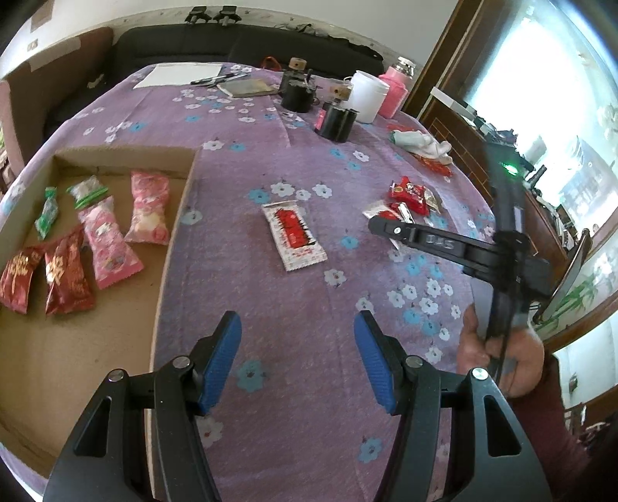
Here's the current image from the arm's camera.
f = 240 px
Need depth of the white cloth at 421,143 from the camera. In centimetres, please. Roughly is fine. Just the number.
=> 38
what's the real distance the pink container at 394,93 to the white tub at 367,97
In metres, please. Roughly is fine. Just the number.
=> 0.14
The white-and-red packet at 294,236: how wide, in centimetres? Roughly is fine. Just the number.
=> 4
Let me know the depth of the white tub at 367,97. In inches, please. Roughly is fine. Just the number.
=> 16
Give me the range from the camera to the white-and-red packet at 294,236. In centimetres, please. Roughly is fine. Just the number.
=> 22
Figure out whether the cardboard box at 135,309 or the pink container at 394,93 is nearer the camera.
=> cardboard box
